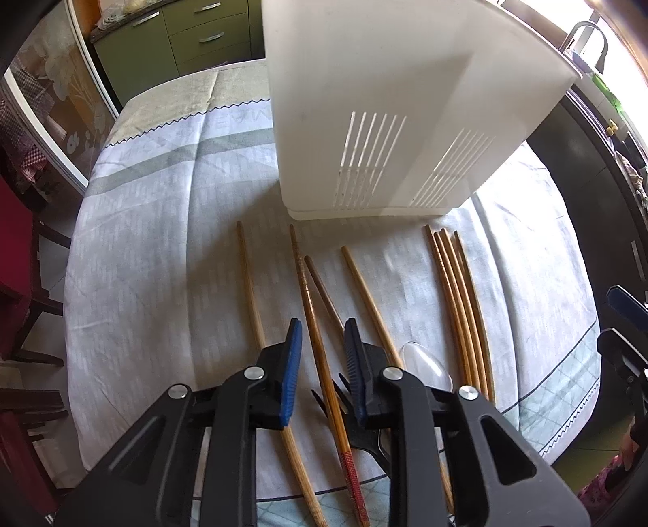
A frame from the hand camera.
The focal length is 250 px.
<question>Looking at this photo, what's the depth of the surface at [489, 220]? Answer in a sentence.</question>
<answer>Seen from the camera, the surface at [489, 220] lies at a depth of 19.4 centimetres.</answer>
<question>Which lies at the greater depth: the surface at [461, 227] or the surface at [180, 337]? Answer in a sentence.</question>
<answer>Of the two, the surface at [461, 227] and the surface at [180, 337], the farther is the surface at [461, 227].</answer>
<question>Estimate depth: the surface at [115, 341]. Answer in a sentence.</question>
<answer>The range from the camera to the surface at [115, 341] is 13.6 centimetres.</answer>
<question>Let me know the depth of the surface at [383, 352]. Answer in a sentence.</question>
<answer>Measured from the camera, the surface at [383, 352] is 9.3 centimetres away.</answer>
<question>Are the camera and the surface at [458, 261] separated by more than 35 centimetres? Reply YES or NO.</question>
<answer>NO</answer>
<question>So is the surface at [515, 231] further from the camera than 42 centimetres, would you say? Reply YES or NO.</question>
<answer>NO</answer>
